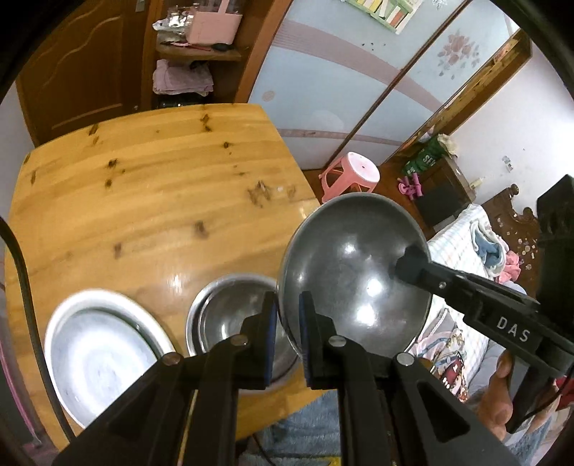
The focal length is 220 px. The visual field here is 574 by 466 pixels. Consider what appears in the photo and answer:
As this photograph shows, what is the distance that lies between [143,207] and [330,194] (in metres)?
1.181

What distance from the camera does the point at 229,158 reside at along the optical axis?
0.400 m

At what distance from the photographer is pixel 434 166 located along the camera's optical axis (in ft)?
5.543

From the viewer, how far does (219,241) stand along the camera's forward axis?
0.328m

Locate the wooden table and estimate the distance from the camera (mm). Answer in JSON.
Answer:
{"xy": [144, 201], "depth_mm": 302}

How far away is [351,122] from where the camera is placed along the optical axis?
1109mm

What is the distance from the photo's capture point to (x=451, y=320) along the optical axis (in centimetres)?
67.0

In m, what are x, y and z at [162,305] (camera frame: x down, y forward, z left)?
(0.084, 0.259, 0.168)

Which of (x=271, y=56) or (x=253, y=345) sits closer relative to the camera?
(x=253, y=345)

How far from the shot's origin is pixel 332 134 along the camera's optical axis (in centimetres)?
117.7

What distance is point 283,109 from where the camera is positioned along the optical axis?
848mm

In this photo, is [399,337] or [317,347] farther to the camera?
[399,337]

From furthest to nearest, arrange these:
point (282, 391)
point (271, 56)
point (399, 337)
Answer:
point (271, 56) > point (282, 391) > point (399, 337)

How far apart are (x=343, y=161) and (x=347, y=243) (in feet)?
4.024

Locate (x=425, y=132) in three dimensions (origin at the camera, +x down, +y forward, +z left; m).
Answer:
(-1.112, 1.669, -1.394)

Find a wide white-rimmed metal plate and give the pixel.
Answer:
(97, 351)

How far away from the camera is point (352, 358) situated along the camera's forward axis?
0.066 metres

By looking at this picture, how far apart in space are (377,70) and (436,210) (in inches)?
60.55

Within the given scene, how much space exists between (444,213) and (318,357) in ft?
7.431
